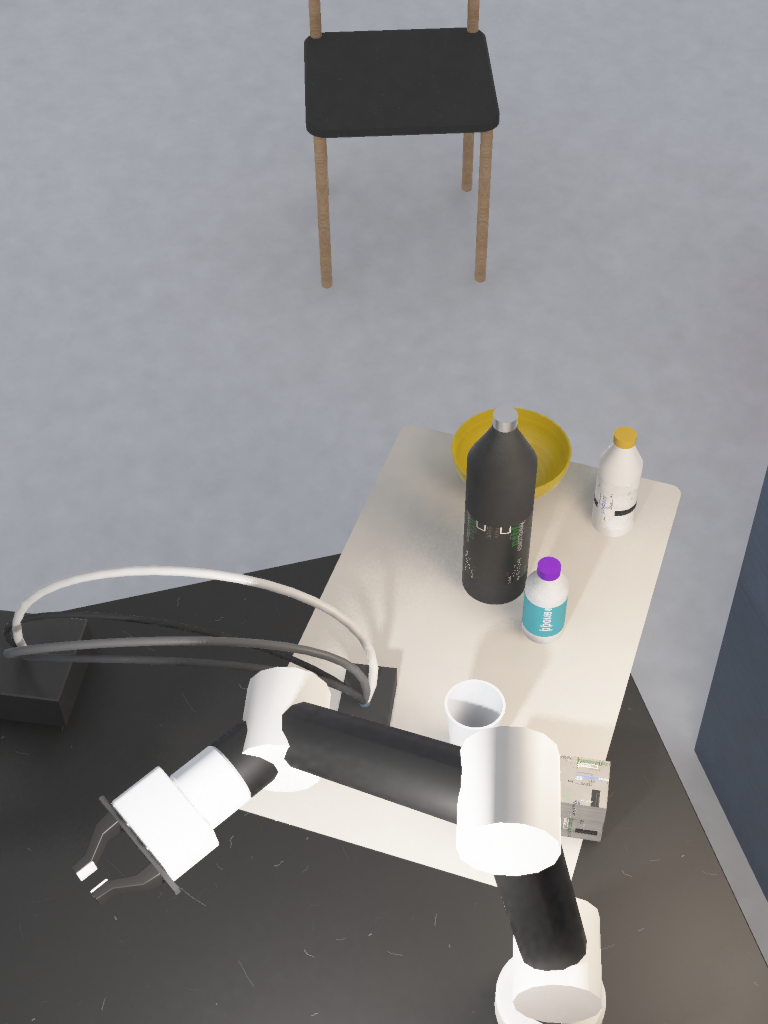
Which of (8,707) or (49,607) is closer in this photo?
(8,707)

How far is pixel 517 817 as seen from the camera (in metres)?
1.242

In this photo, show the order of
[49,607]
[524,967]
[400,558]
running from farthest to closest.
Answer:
1. [49,607]
2. [400,558]
3. [524,967]

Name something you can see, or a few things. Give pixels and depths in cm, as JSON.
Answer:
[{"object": "bottle", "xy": [498, 511], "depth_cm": 185.1}]

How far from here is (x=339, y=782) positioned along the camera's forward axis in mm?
1454

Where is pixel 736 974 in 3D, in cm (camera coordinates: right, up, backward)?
(38.9, -51.0, -163.2)

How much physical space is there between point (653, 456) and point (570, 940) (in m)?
1.934

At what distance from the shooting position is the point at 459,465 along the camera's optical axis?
2.118m

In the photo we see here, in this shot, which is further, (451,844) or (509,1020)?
(451,844)

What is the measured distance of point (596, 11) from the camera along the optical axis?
14.908ft

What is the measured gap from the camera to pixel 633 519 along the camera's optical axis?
2066mm

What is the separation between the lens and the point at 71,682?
1.863 m

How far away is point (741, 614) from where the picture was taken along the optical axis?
238.8 centimetres

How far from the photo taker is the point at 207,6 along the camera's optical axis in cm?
459.0

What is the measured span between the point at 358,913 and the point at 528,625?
449 millimetres

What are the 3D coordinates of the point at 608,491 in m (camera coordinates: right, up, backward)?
(0.304, 0.028, -2.006)

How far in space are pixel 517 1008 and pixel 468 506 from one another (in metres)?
0.639

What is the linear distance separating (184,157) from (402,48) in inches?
31.02
